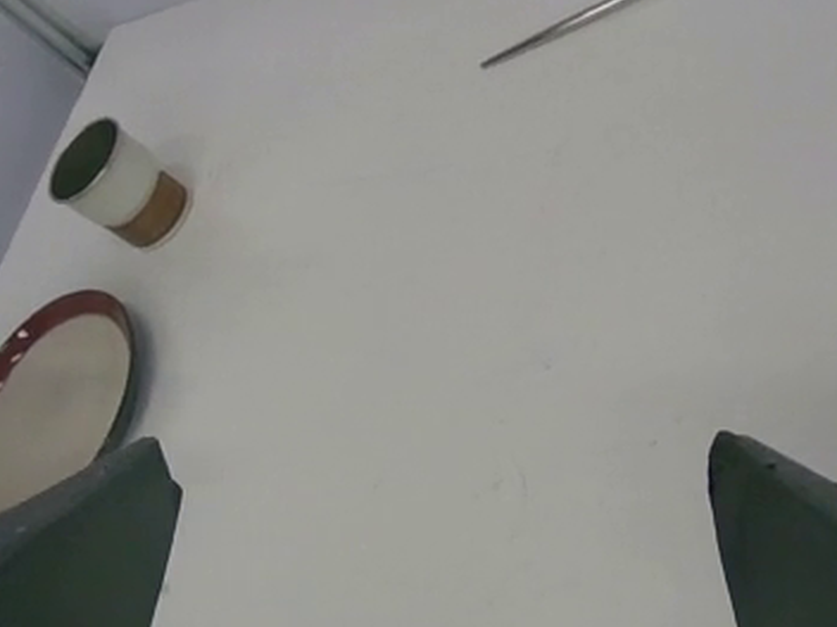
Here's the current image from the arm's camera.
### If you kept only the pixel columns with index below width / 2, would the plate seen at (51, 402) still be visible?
Yes

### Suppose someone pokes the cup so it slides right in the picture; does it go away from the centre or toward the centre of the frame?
Toward the centre

